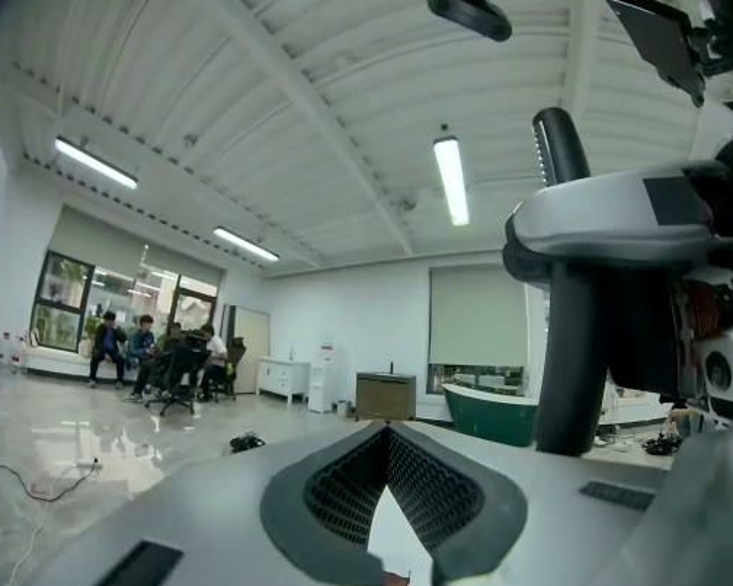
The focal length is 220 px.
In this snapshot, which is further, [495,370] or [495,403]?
[495,370]

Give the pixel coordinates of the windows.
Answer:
(66, 301)

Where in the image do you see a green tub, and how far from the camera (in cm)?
(490, 415), 199.8 cm

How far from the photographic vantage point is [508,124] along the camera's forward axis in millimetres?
1402

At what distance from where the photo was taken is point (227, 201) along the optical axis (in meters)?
2.714

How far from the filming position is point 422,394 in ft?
10.058

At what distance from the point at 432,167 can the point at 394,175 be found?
0.407 m

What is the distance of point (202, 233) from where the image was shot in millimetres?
3639

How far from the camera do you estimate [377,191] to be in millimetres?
2342

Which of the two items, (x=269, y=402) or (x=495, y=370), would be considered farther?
(x=269, y=402)

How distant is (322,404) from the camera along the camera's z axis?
322.1cm

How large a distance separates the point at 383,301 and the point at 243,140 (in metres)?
2.982

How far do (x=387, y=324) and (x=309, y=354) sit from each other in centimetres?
167.9

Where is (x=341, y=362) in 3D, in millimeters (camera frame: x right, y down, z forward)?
(-465, 1238, 3778)

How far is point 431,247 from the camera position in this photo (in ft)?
11.215

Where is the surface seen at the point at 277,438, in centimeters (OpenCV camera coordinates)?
(-101.7, 157.4, 204.5)

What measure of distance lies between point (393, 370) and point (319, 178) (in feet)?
9.579

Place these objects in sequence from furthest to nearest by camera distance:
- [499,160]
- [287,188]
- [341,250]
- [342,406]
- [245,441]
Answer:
[341,250]
[342,406]
[287,188]
[499,160]
[245,441]

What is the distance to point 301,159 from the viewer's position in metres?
2.112
